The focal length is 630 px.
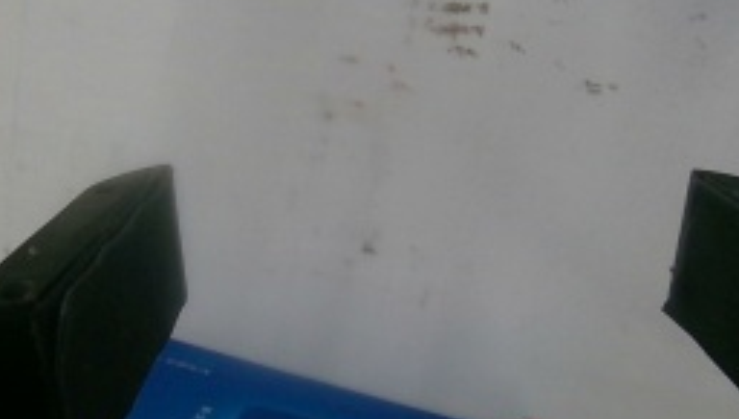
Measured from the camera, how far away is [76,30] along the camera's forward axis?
34.8 centimetres

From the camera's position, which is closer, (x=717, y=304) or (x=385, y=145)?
(x=717, y=304)

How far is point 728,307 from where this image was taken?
0.09 metres

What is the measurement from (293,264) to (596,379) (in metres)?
0.18

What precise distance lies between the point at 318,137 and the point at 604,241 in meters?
0.16

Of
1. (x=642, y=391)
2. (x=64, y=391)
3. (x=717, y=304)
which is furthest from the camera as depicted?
(x=642, y=391)

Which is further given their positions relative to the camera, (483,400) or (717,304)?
(483,400)

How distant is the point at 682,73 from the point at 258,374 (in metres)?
0.28

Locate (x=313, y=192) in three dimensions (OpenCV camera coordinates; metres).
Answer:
(-0.031, -0.010, 0.346)

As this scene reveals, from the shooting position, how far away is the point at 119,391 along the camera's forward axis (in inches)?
3.18

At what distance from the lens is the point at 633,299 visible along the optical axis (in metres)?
0.33

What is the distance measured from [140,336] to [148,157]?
0.951 ft

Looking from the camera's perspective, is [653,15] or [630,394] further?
[630,394]

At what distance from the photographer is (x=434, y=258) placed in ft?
1.13

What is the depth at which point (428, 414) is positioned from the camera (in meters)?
0.36

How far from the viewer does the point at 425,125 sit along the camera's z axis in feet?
1.09

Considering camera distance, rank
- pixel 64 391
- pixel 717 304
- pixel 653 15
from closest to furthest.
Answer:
1. pixel 64 391
2. pixel 717 304
3. pixel 653 15

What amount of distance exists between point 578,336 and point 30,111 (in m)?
0.34

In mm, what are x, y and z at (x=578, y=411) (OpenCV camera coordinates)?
(115, 111, 350)

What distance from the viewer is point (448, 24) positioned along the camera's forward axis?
0.32 meters

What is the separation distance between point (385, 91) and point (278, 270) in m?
0.12

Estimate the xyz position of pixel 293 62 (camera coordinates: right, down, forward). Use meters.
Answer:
(-0.041, -0.079, 0.334)

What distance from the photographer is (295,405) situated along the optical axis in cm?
33.2
